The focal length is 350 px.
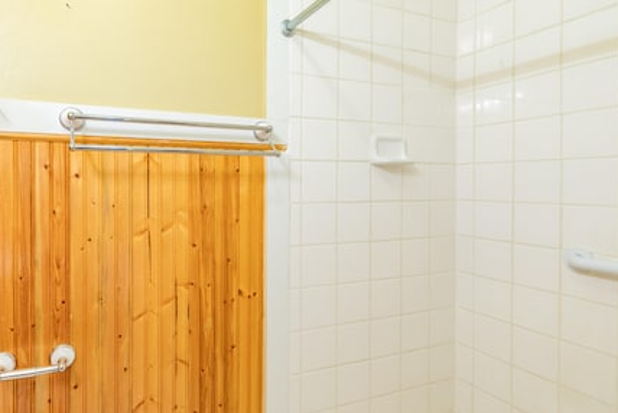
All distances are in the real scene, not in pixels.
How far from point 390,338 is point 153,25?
1.38 m

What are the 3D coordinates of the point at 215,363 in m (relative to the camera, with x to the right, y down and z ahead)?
(-0.31, 0.50, 1.10)

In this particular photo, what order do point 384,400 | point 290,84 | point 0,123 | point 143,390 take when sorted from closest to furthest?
point 0,123, point 143,390, point 290,84, point 384,400

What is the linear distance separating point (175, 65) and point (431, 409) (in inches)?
64.0

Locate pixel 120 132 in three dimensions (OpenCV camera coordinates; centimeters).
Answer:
(-55, -22, 93)

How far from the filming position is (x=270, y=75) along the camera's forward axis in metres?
1.15

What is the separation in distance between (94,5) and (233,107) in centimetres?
49

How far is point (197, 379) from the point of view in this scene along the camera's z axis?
1078mm

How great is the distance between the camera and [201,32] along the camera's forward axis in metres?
1.04

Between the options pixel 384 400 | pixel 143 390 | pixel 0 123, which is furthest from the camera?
pixel 384 400

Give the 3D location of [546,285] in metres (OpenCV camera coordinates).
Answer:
(0.77, 0.26, 1.35)

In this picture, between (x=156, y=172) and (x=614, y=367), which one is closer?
(x=156, y=172)

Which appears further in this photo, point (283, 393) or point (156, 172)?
point (283, 393)

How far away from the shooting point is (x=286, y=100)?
46.6 inches

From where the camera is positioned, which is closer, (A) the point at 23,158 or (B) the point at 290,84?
(A) the point at 23,158

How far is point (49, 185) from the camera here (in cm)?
84

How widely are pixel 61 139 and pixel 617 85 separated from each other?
1588 millimetres

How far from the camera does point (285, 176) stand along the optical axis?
1.19 metres

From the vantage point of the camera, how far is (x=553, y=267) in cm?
133

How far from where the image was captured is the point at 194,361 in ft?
3.51

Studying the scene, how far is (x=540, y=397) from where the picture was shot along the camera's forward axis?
4.51ft

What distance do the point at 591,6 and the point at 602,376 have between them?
1.11 m

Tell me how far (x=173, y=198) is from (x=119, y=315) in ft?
1.23
